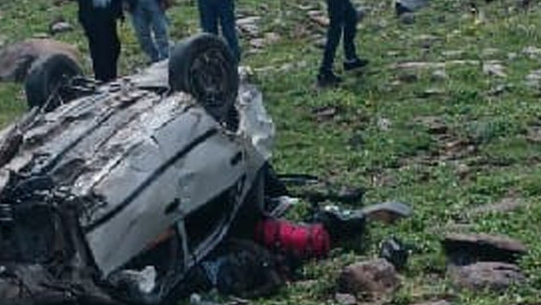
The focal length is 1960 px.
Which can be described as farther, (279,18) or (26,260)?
(279,18)

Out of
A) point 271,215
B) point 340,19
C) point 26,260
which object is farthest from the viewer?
point 340,19

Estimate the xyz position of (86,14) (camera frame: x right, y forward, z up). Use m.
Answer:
(-1.61, 17.05, 1.20)

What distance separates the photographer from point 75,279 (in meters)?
11.0

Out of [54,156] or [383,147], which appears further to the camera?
[383,147]

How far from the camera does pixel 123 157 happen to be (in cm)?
1158

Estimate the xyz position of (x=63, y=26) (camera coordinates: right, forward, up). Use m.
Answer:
(-2.22, 20.95, 1.35)

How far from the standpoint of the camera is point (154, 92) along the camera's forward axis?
1277cm

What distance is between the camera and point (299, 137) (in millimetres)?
15995

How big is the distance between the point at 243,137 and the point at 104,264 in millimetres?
2018

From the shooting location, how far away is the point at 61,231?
10.9m

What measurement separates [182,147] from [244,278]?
2.98 feet

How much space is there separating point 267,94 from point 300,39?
2.42 metres

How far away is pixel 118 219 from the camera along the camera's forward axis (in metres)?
11.2

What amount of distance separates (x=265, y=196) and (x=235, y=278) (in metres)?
1.34

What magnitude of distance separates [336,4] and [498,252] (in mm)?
6061

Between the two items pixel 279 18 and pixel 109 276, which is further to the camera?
pixel 279 18

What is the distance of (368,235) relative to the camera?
12740 mm

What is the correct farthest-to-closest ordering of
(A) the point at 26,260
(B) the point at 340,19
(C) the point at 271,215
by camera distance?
1. (B) the point at 340,19
2. (C) the point at 271,215
3. (A) the point at 26,260

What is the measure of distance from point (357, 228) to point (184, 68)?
1.54m

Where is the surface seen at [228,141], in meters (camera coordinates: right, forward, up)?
(-0.27, 12.56, 0.07)

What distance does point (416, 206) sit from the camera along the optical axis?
13479mm

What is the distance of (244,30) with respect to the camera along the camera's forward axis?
20.0 m
